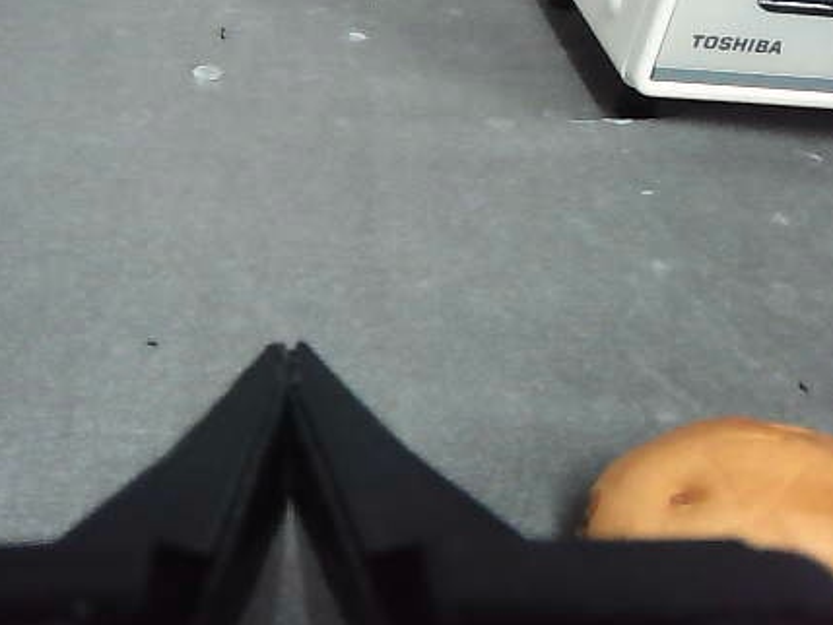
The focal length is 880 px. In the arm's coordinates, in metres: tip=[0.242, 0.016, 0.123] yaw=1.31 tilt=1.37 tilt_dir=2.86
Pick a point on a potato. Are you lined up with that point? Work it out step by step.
Potato: at (758, 497)
Spot straight below the gripper: below the picture
Offset right in the picture ≈ 0.108 m
Offset up in the picture ≈ 0.041 m
Picture right, in the arm's axes = (cos(yaw), sin(yaw)) = (cos(1.31), sin(1.31)) = (0.258, 0.966)
Picture up, in the arm's axes = (-sin(yaw), cos(yaw)) = (-0.966, 0.258)
Move = offset right × picture right + offset up × picture up = 0.108 × (0.258, 0.966) + 0.041 × (-0.966, 0.258) = (-0.012, 0.115) m
Goal = tip + move = (0.242, 0.016) + (-0.012, 0.115) = (0.230, 0.131) m
Length of the move = √((-0.012)² + 0.115²) = 0.116 m
Lined up (within 0.02 m)? 0.116 ≥ 0.02, so no
